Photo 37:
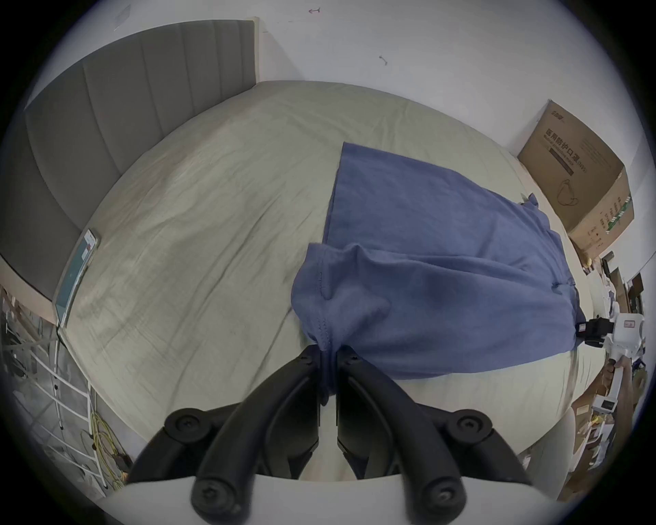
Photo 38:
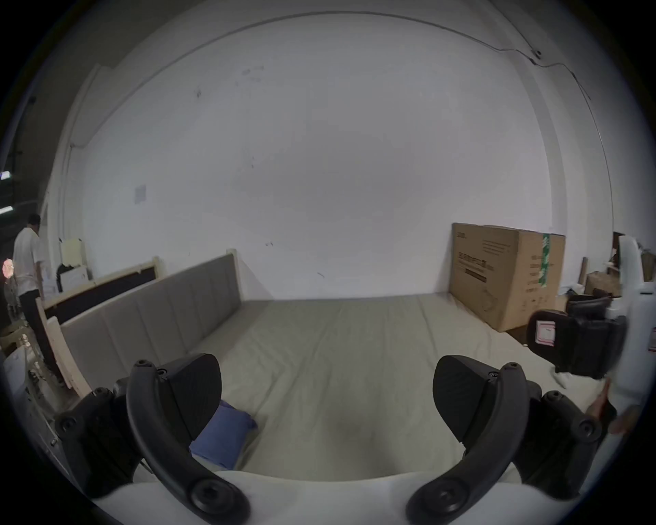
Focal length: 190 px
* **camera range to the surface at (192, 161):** 112 centimetres
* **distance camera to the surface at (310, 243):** 123 centimetres
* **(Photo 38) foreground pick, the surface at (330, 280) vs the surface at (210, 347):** the surface at (210, 347)
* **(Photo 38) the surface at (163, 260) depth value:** 130 centimetres
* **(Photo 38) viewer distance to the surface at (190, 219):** 122 centimetres
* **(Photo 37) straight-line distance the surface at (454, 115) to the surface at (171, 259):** 118 centimetres
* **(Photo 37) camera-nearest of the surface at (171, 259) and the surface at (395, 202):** the surface at (171, 259)
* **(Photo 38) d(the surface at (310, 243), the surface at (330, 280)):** 27 centimetres
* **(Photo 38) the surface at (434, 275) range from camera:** 122 centimetres
